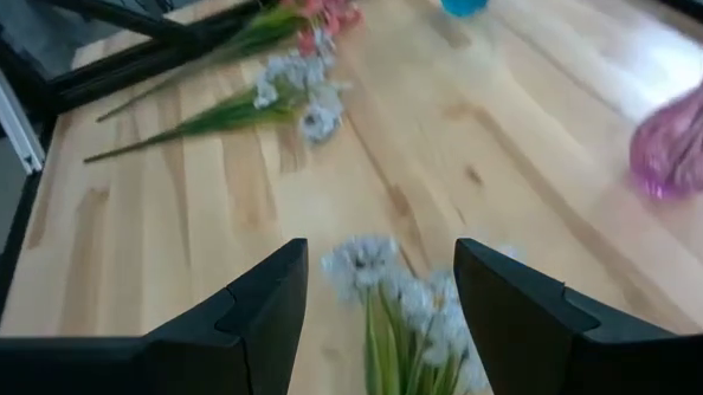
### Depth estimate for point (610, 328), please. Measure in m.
roughly 0.061 m

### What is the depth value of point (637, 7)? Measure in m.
roughly 0.400 m

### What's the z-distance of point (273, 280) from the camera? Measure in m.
roughly 0.077 m

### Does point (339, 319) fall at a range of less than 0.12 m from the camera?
no

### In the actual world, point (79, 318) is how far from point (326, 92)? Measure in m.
roughly 0.312 m

